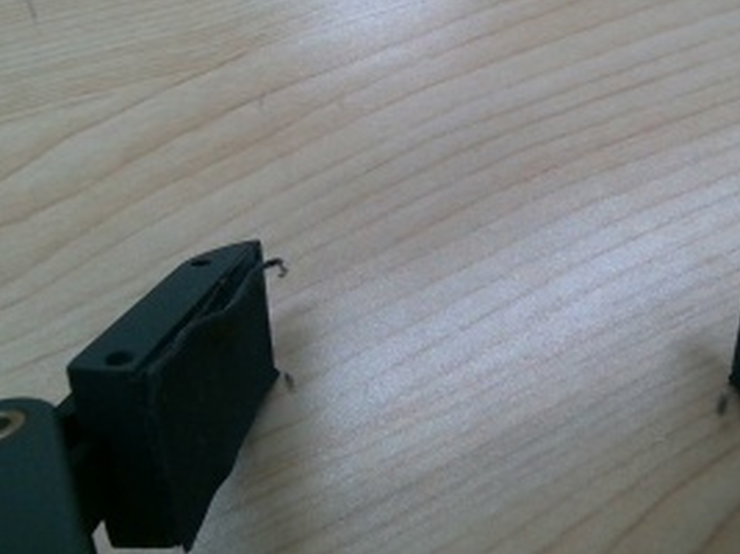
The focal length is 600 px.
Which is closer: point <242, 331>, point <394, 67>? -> Point <242, 331>.
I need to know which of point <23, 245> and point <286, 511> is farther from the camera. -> Point <23, 245>.
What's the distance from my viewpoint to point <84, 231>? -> 12.3 centimeters.
